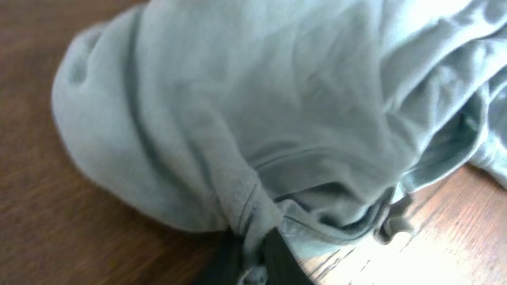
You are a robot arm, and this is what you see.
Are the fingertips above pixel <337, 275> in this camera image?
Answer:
yes
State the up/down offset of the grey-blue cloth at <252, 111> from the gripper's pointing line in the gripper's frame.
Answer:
3.2 centimeters up
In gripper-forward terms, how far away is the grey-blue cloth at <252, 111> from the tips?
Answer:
4.6 centimeters
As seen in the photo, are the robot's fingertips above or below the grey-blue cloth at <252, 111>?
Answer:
below
